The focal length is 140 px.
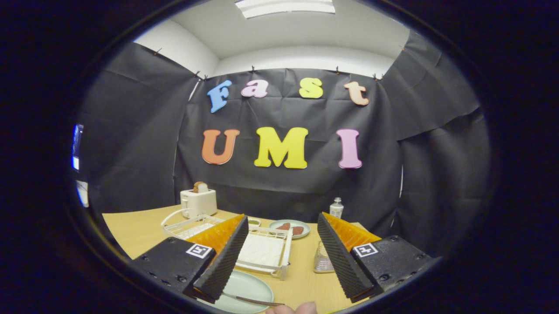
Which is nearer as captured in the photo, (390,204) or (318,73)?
(390,204)

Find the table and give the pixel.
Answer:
(130, 226)

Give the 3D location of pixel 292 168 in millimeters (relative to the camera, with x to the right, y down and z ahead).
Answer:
(57, 52, 856)

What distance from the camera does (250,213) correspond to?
830 millimetres

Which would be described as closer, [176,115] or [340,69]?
[176,115]

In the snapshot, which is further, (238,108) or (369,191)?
(238,108)

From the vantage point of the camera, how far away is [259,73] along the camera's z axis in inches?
38.96

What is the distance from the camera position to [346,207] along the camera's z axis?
77.8cm

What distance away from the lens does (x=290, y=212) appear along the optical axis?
811 millimetres

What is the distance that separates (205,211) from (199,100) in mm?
1036

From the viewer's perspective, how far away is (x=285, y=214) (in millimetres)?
812

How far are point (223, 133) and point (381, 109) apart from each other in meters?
1.22

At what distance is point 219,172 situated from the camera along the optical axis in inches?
34.45

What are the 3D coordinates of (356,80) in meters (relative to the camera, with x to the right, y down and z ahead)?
(0.636, -0.802, 0.909)

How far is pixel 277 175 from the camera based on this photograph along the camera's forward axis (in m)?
0.86

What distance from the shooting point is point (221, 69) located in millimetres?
1149

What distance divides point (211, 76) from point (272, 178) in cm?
144.9

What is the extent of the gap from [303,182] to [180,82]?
4.390 feet
